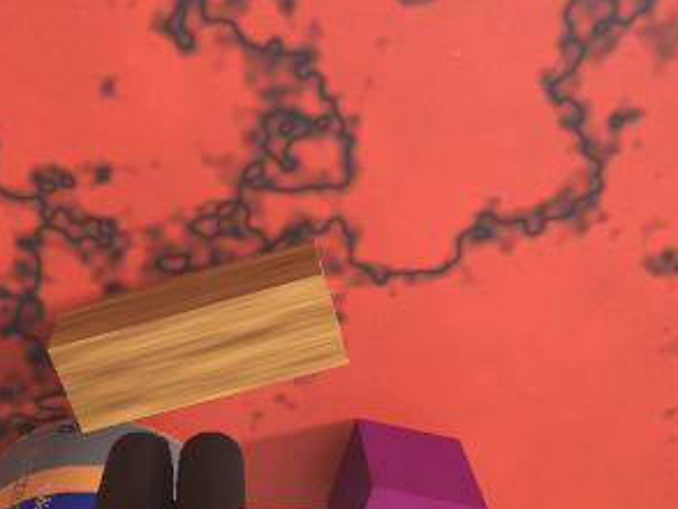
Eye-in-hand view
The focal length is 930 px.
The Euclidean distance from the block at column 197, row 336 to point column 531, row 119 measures 10 cm.
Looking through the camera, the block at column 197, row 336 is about 22 cm away.
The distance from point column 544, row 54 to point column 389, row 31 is 4 cm.
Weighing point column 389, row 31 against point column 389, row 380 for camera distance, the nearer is point column 389, row 31.
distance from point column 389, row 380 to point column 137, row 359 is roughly 7 cm
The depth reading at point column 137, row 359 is 22 cm.
